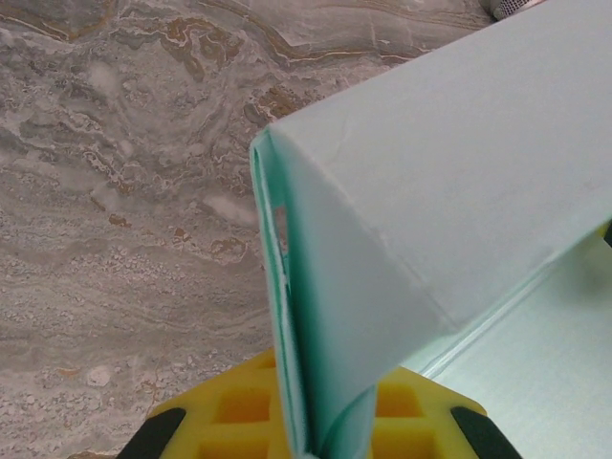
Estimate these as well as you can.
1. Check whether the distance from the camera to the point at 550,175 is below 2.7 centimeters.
no
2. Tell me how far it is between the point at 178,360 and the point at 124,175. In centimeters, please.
11.0 centimeters
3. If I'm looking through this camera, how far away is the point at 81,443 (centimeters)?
18.1 centimeters
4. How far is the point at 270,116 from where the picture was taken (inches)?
10.3 inches
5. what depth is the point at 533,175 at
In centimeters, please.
6.8 centimeters
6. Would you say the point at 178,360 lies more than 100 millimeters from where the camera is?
yes
